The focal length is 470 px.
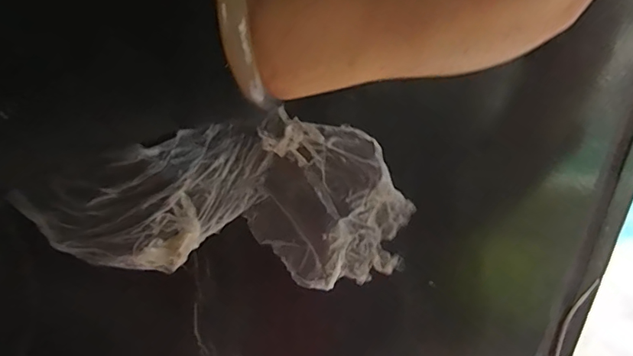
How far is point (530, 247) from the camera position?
13.04 inches

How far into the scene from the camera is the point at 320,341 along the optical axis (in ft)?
1.180

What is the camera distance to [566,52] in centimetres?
27.6

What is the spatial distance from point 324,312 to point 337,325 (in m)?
0.016

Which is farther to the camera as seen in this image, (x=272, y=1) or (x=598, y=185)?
(x=598, y=185)

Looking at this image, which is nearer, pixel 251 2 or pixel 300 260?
pixel 251 2

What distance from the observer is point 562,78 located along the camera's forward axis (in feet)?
0.927

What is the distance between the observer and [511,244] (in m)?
0.331

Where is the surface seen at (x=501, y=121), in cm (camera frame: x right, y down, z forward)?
(11.9, -3.6, 29.7)

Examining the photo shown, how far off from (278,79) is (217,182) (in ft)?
0.368

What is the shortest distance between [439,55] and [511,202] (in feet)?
0.608

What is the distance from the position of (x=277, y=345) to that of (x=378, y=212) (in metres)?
0.137

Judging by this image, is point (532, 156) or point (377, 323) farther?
point (377, 323)

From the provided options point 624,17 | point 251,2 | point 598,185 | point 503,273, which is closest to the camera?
point 251,2

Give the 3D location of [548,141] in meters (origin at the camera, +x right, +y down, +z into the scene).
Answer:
(0.152, -0.024, 0.301)

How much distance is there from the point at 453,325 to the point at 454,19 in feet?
0.880

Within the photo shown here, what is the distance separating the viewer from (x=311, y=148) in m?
0.275

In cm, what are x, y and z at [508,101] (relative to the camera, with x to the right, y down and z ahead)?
(12.1, -4.8, 29.1)

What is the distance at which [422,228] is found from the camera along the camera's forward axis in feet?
1.065

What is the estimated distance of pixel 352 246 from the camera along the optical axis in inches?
11.83

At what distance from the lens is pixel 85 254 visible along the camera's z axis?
0.268 metres

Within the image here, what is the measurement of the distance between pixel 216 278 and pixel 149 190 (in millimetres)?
95

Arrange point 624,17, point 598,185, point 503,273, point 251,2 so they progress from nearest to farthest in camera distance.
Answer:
point 251,2
point 624,17
point 598,185
point 503,273
